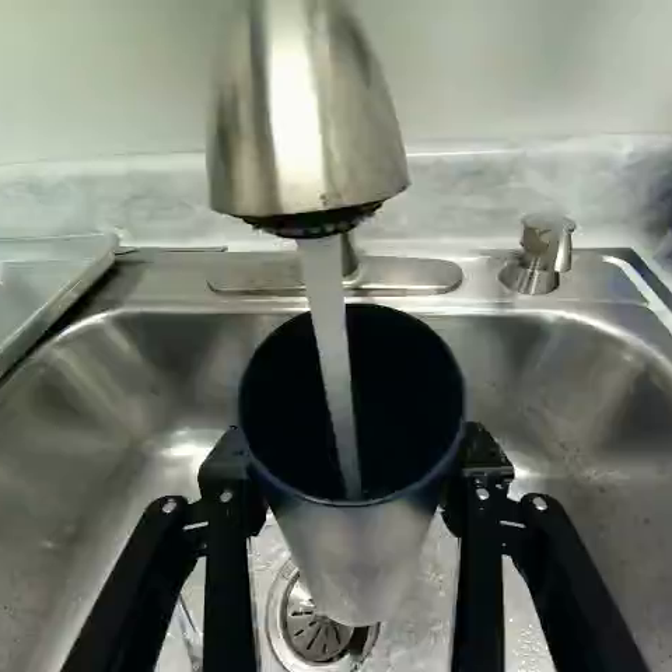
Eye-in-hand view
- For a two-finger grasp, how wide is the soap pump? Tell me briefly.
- That'd be about 0.044m.
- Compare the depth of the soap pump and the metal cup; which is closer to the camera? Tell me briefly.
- The metal cup is nearer.
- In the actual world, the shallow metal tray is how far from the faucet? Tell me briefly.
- My estimate is 0.456m.
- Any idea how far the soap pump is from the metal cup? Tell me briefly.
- ~0.284m
